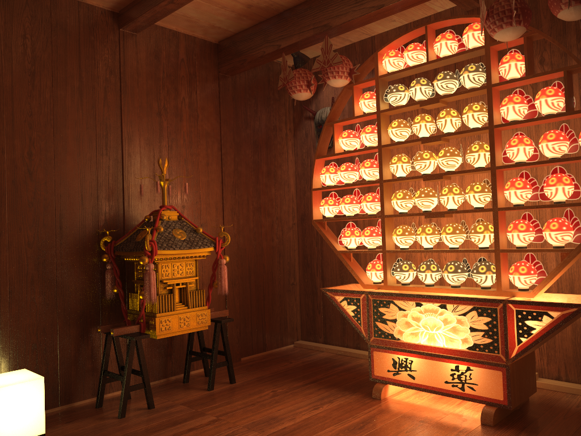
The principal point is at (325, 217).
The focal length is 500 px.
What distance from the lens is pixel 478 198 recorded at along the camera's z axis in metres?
2.73

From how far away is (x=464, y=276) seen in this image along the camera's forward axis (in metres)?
2.83

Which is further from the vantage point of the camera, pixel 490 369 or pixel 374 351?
pixel 374 351

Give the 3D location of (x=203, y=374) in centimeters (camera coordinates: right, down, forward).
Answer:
(-88, 113, 362)

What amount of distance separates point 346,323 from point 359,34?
2.32 meters

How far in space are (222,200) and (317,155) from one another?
90 cm

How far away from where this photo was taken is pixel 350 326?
4133mm

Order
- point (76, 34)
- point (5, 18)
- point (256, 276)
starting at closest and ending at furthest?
point (5, 18) < point (76, 34) < point (256, 276)

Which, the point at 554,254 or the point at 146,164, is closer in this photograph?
the point at 554,254

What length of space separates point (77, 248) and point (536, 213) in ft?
9.39

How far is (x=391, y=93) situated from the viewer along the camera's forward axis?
310 cm

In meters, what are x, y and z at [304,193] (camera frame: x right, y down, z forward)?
(-0.18, -0.22, 4.48)

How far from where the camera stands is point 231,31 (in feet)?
12.4

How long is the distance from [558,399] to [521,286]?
76 cm

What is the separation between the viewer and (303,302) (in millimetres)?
4499

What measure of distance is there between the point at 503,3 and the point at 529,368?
1.85m

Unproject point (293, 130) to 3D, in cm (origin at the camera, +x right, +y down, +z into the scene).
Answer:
(-30, -80, 456)

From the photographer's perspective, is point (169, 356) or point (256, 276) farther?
point (256, 276)

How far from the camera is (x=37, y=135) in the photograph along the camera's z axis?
117 inches

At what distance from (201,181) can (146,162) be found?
0.46 meters

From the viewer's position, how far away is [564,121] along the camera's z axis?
303cm

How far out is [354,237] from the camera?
10.9 feet

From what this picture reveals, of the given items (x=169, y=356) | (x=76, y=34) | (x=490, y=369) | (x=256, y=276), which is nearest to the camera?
(x=490, y=369)
